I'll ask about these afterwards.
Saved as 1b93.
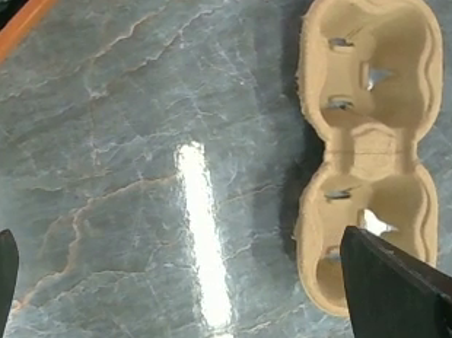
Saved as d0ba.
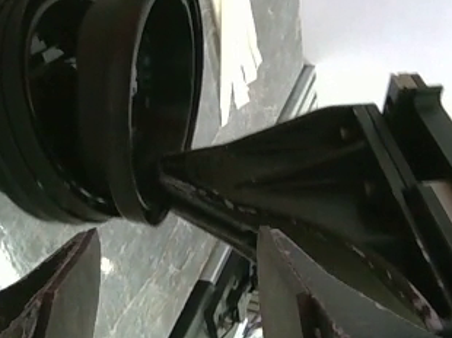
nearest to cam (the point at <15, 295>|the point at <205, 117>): The point at <15, 295>
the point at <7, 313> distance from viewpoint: 88 mm
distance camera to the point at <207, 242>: 488 mm
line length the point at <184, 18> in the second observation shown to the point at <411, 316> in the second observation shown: 126 mm
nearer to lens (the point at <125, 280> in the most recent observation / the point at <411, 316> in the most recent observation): The point at <411, 316> in the most recent observation
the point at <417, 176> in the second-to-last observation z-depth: 394 mm
